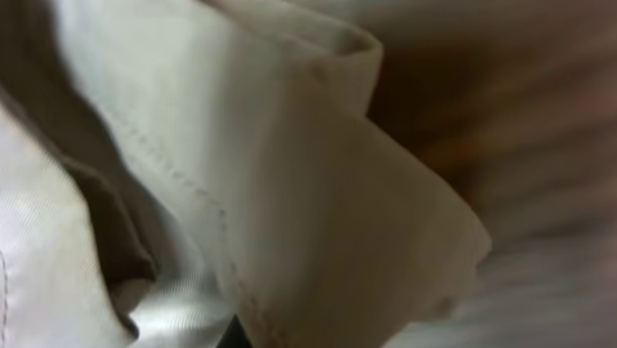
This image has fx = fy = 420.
Question: Which of the surface at <438, 328> and the surface at <600, 5> is at the front, depth-wise?
Answer: the surface at <600, 5>

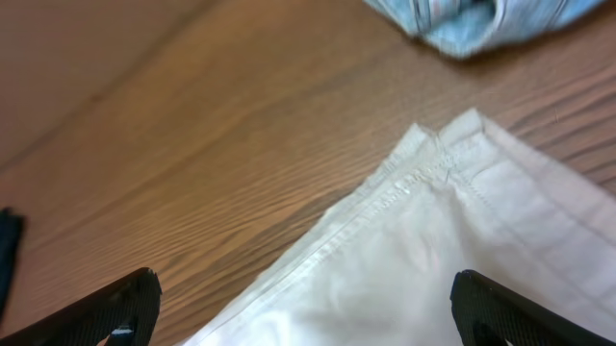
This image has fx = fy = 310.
Question: Which of the surface at <218, 45> and the surface at <451, 249> is at the front, depth-wise?
Answer: the surface at <451, 249>

